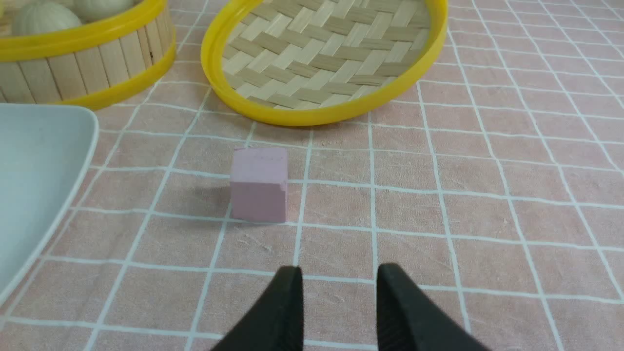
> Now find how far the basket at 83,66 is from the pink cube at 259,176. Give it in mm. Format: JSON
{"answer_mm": 188}
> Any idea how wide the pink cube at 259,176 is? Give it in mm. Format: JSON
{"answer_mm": 34}
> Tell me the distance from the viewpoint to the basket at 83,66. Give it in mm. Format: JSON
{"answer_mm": 348}
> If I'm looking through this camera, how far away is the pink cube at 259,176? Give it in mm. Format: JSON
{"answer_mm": 271}
